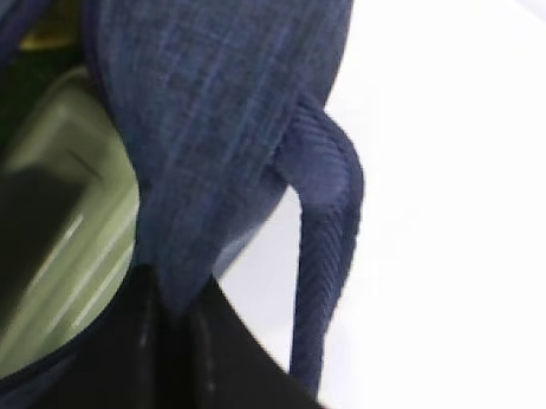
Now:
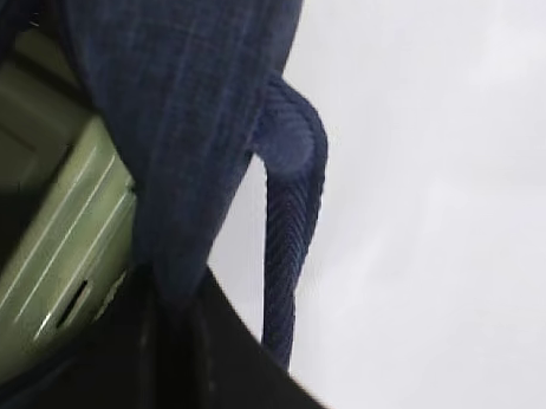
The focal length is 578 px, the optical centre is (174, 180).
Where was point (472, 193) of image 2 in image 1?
[518, 269]
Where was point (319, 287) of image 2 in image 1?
[372, 358]
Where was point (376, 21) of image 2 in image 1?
[412, 116]
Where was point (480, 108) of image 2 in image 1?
[520, 190]
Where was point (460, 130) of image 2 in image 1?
[501, 211]
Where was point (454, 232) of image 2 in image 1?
[503, 307]
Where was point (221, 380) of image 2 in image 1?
on the gripper
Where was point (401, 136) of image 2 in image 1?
[443, 217]
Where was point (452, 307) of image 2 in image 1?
[506, 381]
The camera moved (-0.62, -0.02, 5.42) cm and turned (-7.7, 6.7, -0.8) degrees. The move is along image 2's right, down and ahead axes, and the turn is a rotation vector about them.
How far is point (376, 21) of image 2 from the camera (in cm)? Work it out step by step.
Match in image 1: (412, 116)
Lens distortion: small
With the camera's turn undone = (412, 116) rotated by (7.7, -6.7, 0.8) degrees = (342, 43)
Shift in x = 342 - 376 = -34 px
Pixels from centre = 342 - 174 = 168 px
Depth = (focal length * move right - pixels from centre * move ahead) / shift = (578 * (-0.62) - 168 * 5.42) / (-34) = (-358.36 - 910.56) / (-34) = -1268.92 / (-34) = 37.3 cm
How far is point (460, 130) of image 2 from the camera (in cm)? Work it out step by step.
Match in image 1: (501, 211)
Lens distortion: small
With the camera's turn undone = (501, 211) rotated by (7.7, -6.7, 0.8) degrees = (417, 137)
Shift in x = 417 - 460 = -43 px
Pixels from centre = 417 - 174 = 243 px
Depth = (focal length * move right - pixels from centre * move ahead) / shift = (578 * (-0.62) - 243 * 5.42) / (-43) = (-358.36 - 1317.06) / (-43) = -1675.42 / (-43) = 39.0 cm
